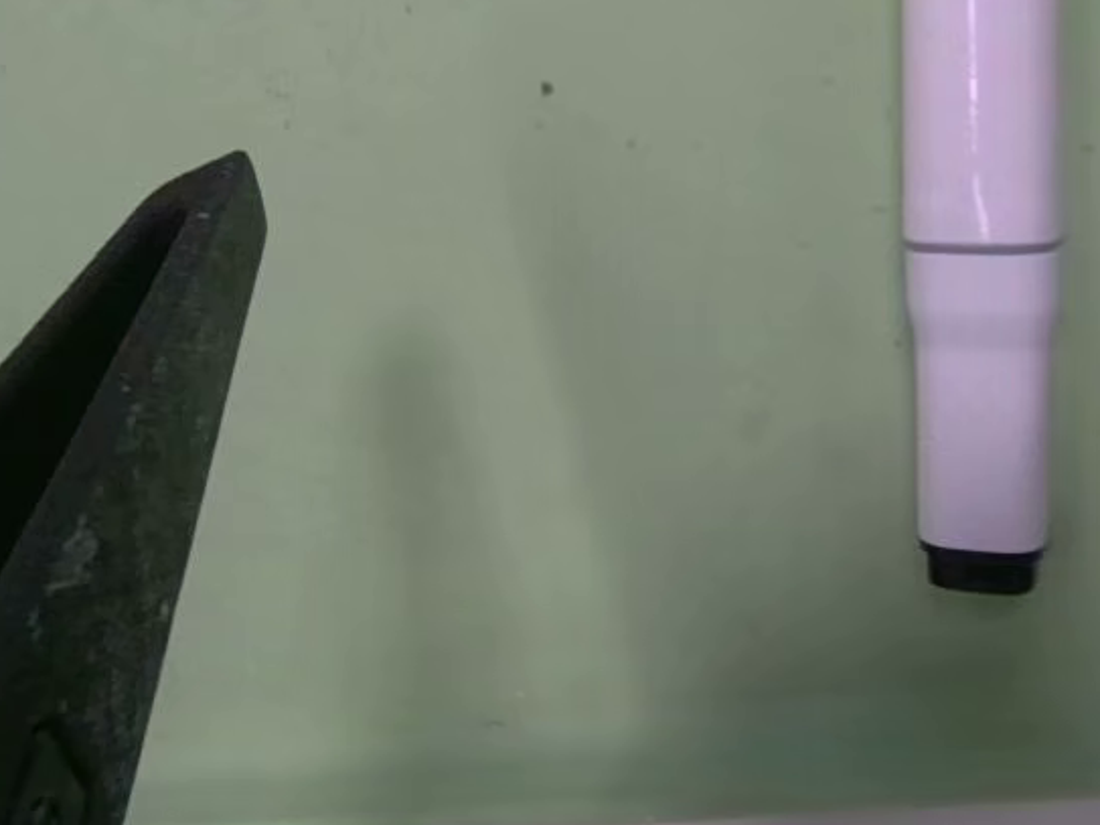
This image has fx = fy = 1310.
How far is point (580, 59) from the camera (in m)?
0.16
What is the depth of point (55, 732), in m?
0.07
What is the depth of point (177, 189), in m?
0.11
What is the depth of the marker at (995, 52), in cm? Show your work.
Real size ≈ 1.5 cm
Edges: (904, 54), (1058, 52)
Size in pixels = √((1058 − 904)² + (54 − 52)²) = 154 px
Depth = focal length × real size / size in pixels = 1310 × 1.5 / 154 = 12.8 cm
